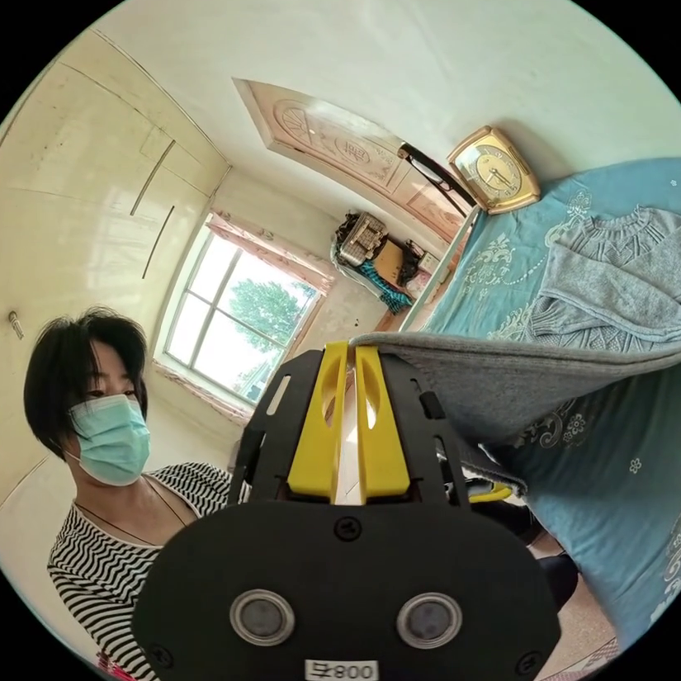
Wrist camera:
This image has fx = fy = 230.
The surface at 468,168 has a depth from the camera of 2.6 ft.
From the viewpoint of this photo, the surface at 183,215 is 8.1 ft away.
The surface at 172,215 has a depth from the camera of 7.4 ft.
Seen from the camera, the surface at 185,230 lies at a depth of 8.8 ft.
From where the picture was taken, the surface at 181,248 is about 9.3 ft away.
